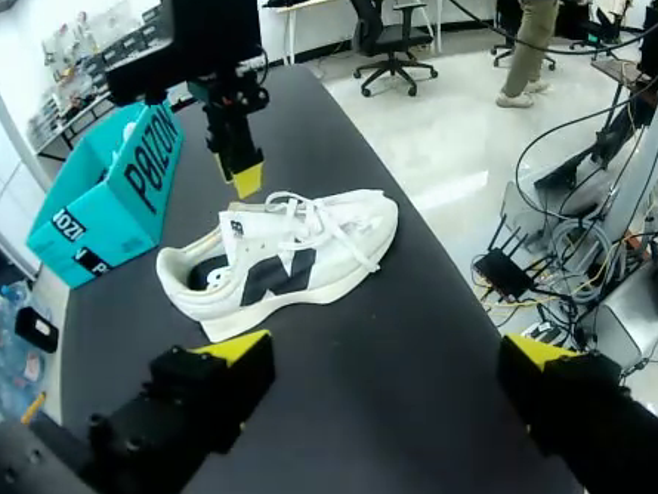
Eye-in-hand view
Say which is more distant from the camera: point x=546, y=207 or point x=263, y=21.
Point x=263, y=21.
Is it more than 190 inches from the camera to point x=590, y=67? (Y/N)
N.
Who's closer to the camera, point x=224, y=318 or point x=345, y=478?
Point x=345, y=478.
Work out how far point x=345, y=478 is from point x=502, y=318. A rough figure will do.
33 inches.
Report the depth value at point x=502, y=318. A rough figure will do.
35 inches.
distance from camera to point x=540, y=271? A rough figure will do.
35 inches.
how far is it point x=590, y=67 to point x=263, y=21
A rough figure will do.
137 inches.
